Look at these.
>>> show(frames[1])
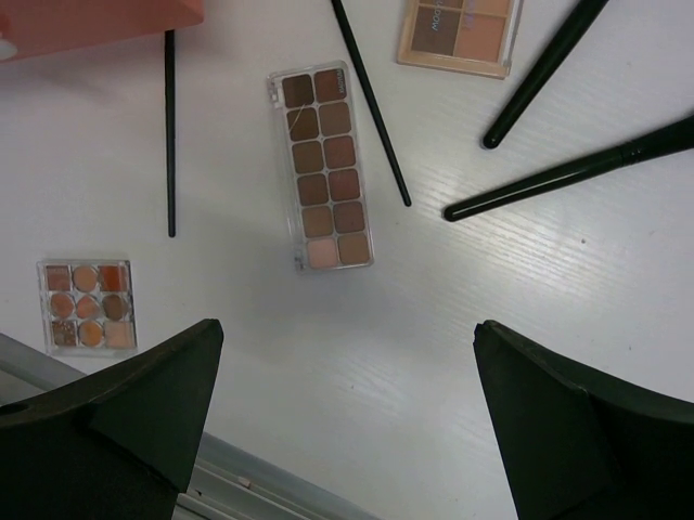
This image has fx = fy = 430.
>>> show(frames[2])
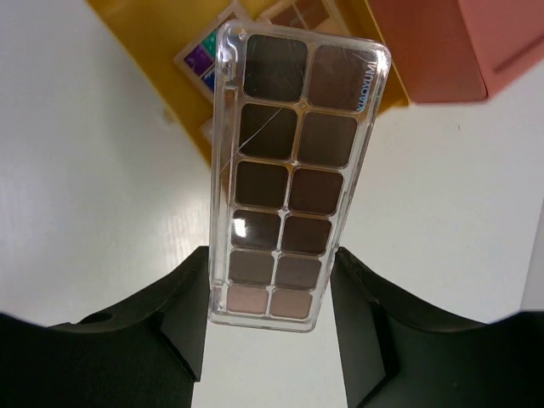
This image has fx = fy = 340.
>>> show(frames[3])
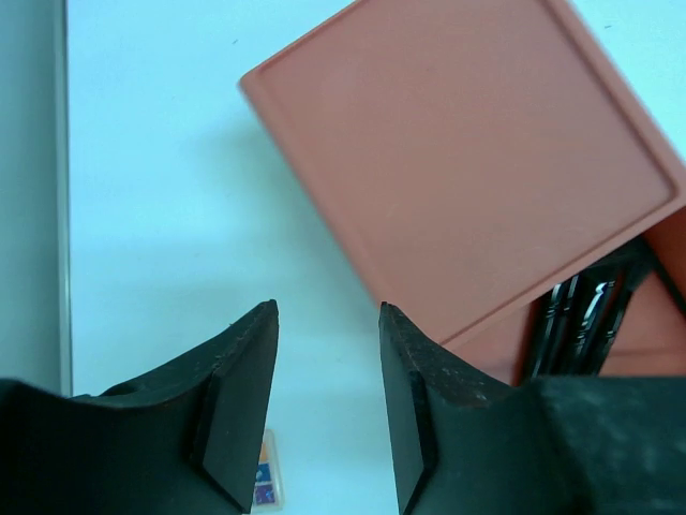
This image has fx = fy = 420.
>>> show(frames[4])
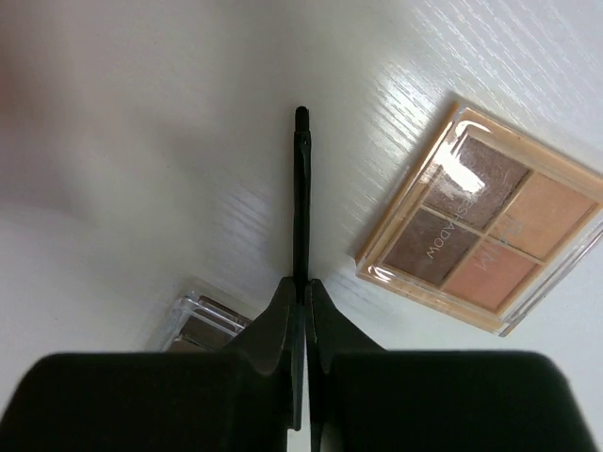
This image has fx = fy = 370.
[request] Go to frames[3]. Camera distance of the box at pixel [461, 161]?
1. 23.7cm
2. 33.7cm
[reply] 1. 23.7cm
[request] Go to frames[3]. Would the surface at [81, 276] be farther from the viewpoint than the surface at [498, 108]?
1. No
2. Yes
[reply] 2. Yes
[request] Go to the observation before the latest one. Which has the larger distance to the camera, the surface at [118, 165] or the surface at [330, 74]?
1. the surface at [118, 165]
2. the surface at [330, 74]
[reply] 1. the surface at [118, 165]
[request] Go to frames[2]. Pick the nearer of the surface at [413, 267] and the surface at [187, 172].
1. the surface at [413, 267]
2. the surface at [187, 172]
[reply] 2. the surface at [187, 172]
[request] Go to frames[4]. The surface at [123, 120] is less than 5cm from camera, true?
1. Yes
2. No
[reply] 2. No
